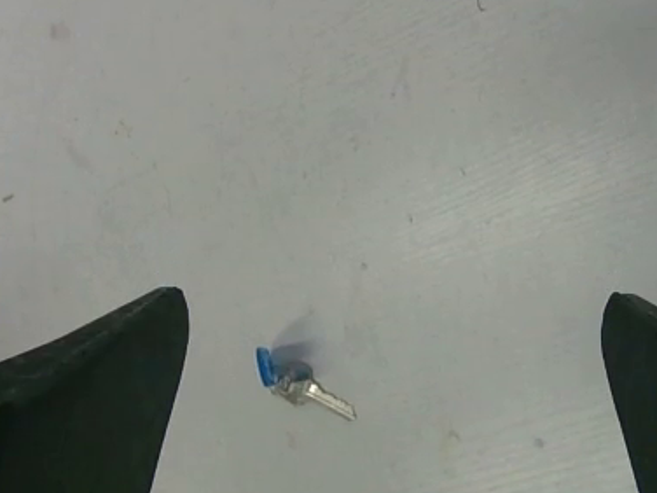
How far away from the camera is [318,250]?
1.304 feet

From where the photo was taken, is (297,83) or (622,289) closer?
(622,289)

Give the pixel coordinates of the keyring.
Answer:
(268, 364)

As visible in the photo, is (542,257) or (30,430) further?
(542,257)

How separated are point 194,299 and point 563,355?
231 millimetres

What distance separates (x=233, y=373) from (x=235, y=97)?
168 mm

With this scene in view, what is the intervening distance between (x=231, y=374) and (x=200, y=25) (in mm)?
219

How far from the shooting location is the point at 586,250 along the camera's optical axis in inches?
12.59

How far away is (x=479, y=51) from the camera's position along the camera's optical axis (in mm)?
344

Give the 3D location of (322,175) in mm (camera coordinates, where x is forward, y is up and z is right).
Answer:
(395, 41, -3)

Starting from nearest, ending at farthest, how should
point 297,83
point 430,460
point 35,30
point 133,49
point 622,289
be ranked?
point 622,289, point 430,460, point 297,83, point 133,49, point 35,30

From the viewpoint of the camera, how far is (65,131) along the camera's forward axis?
50.4 centimetres

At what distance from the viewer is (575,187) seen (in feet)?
1.055

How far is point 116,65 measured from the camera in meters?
0.477

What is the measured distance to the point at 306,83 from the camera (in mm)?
398

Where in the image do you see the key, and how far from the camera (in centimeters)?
(320,399), 40.0 centimeters

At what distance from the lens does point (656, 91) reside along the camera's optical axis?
0.987 feet

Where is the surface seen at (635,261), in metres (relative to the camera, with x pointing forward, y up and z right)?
(0.309, -0.007, 0.143)

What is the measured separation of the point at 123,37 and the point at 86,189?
4.21 inches
